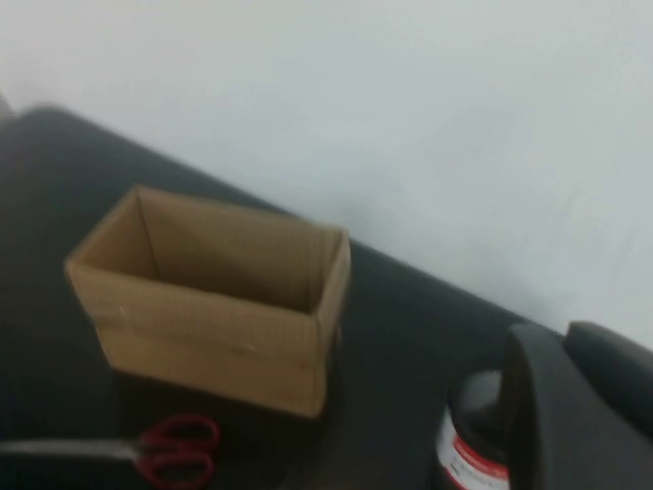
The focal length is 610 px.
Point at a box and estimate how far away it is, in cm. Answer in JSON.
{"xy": [252, 336], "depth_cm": 45.3}
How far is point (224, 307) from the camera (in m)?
0.436
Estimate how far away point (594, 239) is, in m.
0.520
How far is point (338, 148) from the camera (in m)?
0.625
